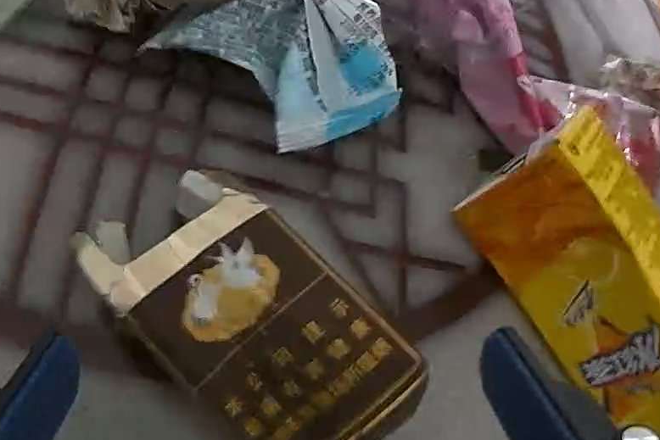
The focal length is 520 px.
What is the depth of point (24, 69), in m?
0.16
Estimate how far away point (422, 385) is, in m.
0.13
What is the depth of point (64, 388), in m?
0.10
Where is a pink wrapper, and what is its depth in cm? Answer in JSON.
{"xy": [473, 40], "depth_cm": 19.1}
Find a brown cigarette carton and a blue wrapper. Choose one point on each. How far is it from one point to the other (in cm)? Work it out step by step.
Brown cigarette carton: at (278, 336), depth ≈ 12.6 cm
Blue wrapper: at (329, 57), depth ≈ 16.6 cm
Gap in the image plane ≈ 8.1 cm
Depth gap = 16.6 - 12.6 = 4.0 cm
Distance = √(gap in the image plane² + depth gap²) = √(8.1² + 4.0²) = 9.0 cm
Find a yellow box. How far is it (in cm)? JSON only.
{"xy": [618, 277], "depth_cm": 14.4}
